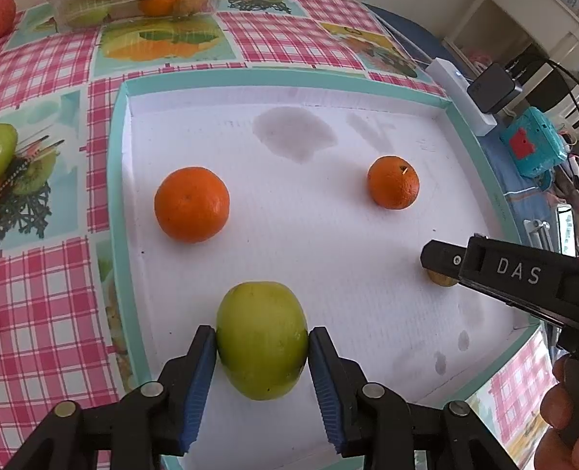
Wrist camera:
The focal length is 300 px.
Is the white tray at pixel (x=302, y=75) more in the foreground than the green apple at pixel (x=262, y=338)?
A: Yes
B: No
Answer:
B
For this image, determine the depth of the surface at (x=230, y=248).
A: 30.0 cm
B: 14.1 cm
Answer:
B
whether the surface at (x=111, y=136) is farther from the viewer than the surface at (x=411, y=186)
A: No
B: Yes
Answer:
A
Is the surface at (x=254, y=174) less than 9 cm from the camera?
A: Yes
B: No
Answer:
B
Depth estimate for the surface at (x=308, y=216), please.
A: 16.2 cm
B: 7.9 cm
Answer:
A
